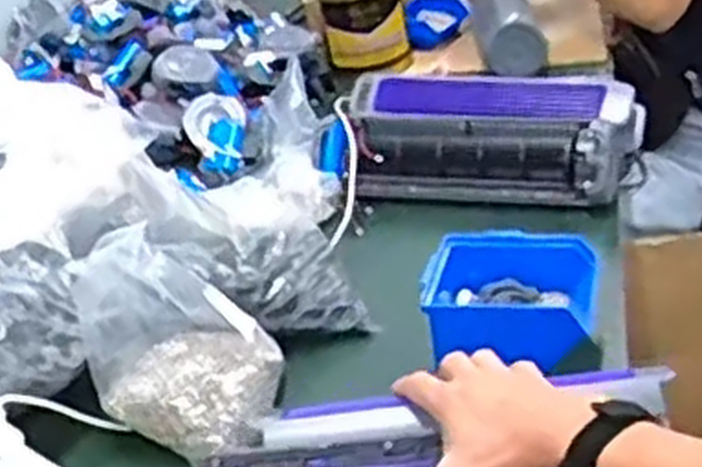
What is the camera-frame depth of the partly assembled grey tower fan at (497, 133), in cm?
115.1
